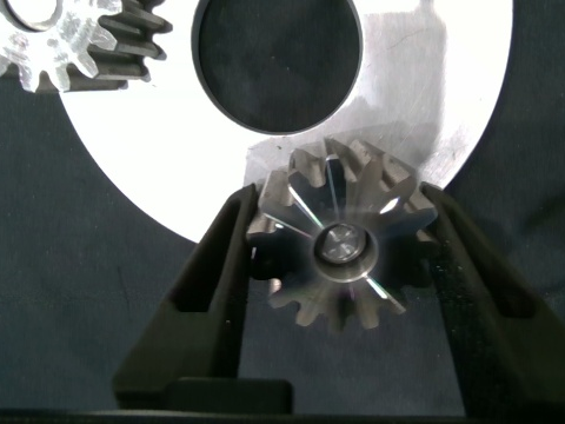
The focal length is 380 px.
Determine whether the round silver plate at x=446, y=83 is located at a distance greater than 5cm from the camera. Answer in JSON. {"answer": true}
